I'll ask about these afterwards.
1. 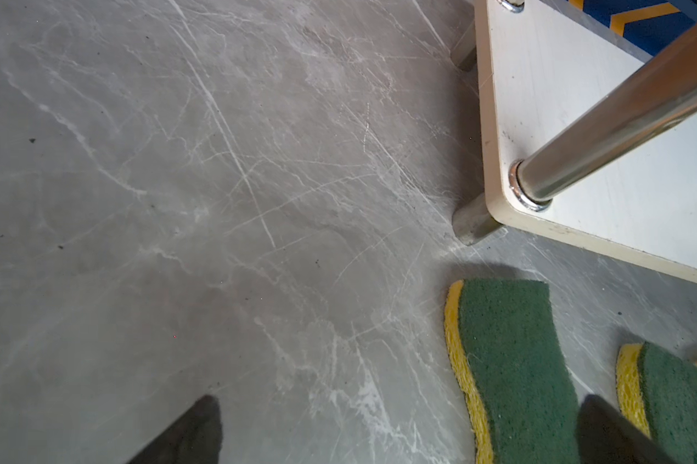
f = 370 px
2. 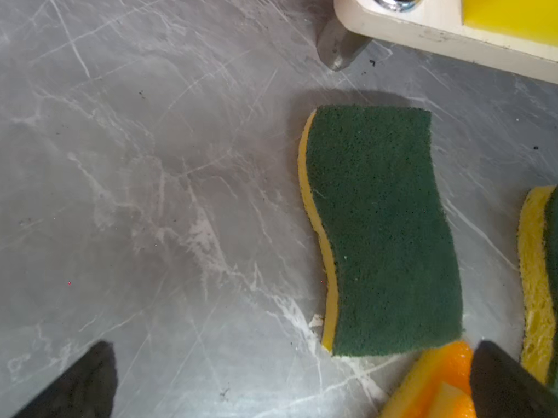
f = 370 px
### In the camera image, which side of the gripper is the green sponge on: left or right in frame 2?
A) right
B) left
A)

